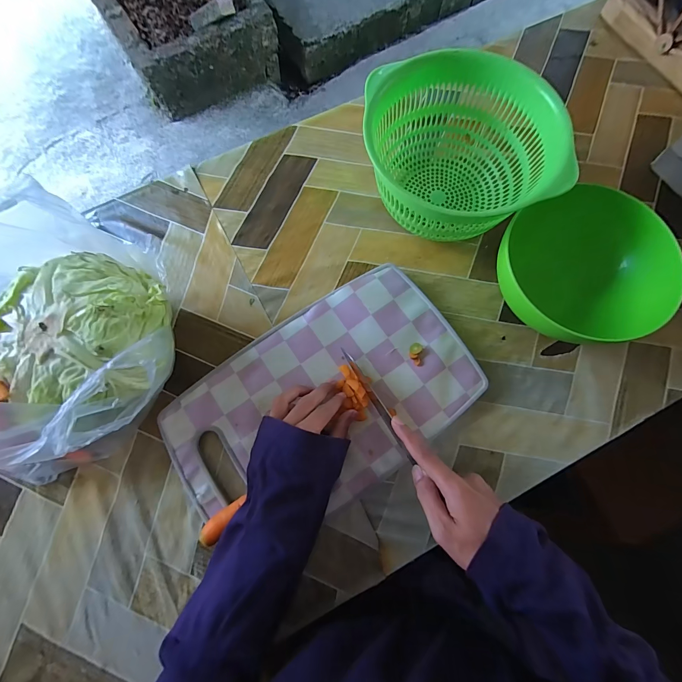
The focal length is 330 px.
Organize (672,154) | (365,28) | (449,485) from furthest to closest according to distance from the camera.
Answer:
(365,28) > (672,154) > (449,485)

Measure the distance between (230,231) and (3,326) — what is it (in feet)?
0.880

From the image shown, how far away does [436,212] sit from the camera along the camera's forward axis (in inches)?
14.19

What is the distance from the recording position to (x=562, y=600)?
0.817ft

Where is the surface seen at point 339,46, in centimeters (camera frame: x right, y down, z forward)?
(-0.6, -158.8, 176.7)

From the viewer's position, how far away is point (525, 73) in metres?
0.369

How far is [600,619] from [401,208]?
0.409 m

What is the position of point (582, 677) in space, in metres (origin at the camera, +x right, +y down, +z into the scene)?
(0.181, 0.252, 0.246)

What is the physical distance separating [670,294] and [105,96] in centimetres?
250.3

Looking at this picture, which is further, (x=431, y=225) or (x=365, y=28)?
(x=365, y=28)

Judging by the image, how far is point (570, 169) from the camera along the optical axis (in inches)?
13.01

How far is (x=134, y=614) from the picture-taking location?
34.6 centimetres

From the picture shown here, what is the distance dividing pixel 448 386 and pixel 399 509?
0.152 meters

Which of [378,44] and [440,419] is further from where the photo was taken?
[378,44]

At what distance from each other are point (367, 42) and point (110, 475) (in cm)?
238.9

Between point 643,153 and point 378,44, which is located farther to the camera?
point 378,44

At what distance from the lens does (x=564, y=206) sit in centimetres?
41.2

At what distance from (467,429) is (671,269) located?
0.886 feet

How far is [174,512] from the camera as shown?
14.61 inches

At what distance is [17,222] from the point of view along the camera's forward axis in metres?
0.362

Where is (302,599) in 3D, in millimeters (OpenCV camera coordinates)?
(-40, 273, 347)

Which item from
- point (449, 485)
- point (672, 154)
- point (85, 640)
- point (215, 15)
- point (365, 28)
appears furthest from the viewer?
point (365, 28)

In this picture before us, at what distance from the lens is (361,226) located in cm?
46.2
